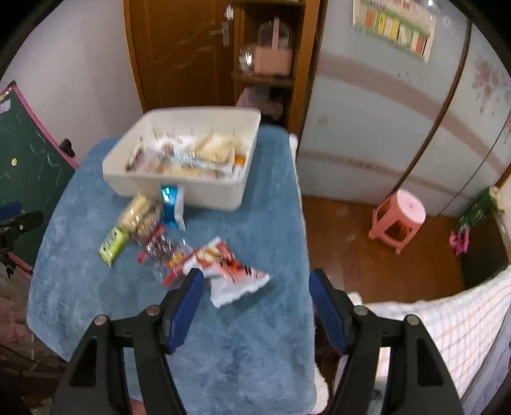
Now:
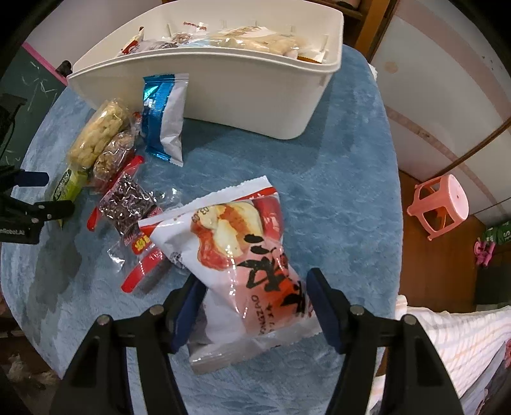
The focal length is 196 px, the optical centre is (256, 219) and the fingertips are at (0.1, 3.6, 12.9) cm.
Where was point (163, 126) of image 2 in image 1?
[175, 211]
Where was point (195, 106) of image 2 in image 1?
[188, 200]
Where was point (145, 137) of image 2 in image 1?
[164, 215]
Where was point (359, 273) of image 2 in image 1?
[277, 264]
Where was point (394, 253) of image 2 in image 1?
[297, 253]
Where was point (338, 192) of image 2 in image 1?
[260, 229]
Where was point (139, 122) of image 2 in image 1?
[160, 208]
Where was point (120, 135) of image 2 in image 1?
[150, 213]
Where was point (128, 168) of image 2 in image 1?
[158, 231]
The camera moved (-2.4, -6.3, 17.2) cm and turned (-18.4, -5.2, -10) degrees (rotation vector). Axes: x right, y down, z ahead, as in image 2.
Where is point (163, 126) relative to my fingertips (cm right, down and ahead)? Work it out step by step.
Match in image 1: (175, 211)
Lens distortion: too large to triangulate
Depth by eye ≈ 12.4 cm
Right of the camera ≈ -7.0 cm
Down from the camera ≈ -7.1 cm
From the fingertips = (right, down, depth) − fingertips = (-7.0, -7.1, 12.4) − (0.1, 3.6, 12.9) = (-7.1, -10.7, -0.5) cm
Would the fingertips close on that exact spot? no
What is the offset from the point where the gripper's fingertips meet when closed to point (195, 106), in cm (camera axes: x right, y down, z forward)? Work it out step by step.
Match in image 1: (188, 200)
Lens distortion: too large to triangulate
Depth by eye ≈ 14.1 cm
Right of the camera ≈ -5.2 cm
Down from the camera ≈ -9.6 cm
From the fingertips = (right, down, depth) − fingertips = (-5.2, -9.6, 14.1) − (0.1, 3.6, 12.9) = (-5.3, -13.2, 1.2) cm
Would the fingertips close on that exact spot? no
